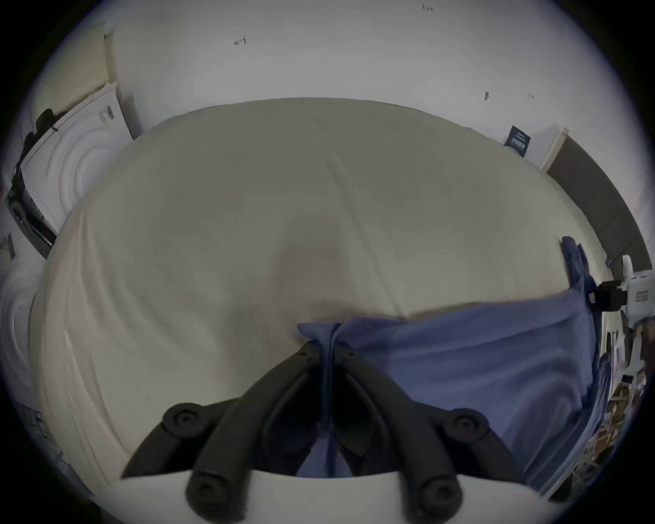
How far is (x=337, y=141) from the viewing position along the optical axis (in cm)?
26.3

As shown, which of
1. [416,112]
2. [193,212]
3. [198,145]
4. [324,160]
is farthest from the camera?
[416,112]

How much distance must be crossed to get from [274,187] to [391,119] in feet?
1.293

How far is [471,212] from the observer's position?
0.193 m

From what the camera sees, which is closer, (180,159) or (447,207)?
(447,207)

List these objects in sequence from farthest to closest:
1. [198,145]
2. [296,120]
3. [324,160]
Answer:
[296,120] > [198,145] > [324,160]

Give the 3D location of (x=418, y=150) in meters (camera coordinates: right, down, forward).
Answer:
(0.155, -0.193, 0.273)

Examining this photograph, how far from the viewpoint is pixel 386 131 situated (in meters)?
0.313

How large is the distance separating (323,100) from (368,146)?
431mm

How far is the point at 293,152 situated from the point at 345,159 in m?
0.073

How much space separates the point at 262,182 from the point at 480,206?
0.920 ft

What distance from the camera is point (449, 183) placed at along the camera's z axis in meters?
0.223

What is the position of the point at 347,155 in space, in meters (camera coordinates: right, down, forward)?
(0.026, -0.147, 0.236)

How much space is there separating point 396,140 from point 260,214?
27.9 centimetres

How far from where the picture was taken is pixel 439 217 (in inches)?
7.17

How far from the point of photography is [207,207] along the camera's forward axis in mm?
173

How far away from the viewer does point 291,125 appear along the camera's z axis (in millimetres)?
309

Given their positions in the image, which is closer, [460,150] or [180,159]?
[180,159]

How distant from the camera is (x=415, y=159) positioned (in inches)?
9.84

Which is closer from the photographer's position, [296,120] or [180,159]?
[180,159]

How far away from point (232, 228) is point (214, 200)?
2.18 inches

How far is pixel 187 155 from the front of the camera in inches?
9.82

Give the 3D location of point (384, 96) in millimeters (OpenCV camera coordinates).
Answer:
(211, -625, 527)
